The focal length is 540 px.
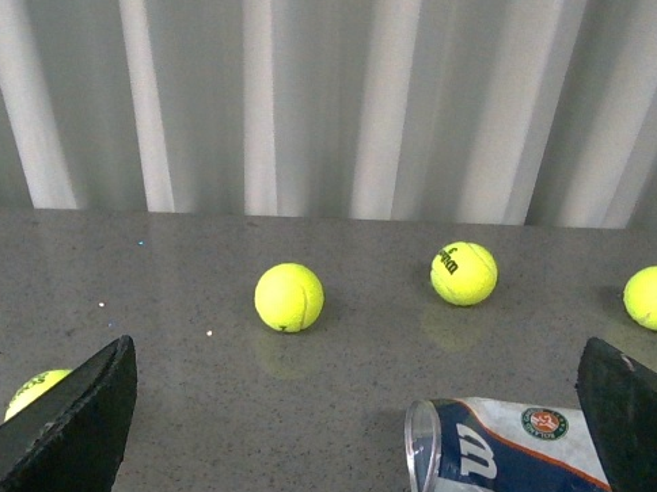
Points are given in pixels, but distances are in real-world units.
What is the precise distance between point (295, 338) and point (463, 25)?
0.41 m

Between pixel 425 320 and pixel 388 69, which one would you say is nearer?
pixel 425 320

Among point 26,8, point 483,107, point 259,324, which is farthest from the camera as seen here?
point 483,107

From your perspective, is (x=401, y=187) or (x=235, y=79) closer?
(x=235, y=79)

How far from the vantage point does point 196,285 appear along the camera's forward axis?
1.967 feet

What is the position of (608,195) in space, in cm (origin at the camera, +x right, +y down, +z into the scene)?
(37.6, -6.7, 74.1)

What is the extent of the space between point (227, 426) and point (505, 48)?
1.737 feet

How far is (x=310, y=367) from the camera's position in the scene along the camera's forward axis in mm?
496

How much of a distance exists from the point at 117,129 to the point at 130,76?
0.292 feet

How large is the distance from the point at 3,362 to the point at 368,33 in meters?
0.52

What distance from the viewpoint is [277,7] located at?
1.954 feet

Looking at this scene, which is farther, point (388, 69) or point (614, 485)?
point (388, 69)

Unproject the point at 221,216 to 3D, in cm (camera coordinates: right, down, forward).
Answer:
(-14.7, -4.1, 74.4)

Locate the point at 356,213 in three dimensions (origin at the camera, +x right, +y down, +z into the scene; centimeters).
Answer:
(3.8, -4.5, 75.8)

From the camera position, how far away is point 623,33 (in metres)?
0.65

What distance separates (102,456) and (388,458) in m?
0.37

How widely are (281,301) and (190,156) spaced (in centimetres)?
29.3

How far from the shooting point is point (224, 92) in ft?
2.20

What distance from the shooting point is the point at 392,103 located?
0.67 meters

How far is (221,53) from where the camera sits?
644mm

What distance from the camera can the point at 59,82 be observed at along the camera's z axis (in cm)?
65.6

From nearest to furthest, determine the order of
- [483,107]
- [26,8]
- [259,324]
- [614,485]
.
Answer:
1. [614,485]
2. [259,324]
3. [26,8]
4. [483,107]

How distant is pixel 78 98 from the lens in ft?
2.23
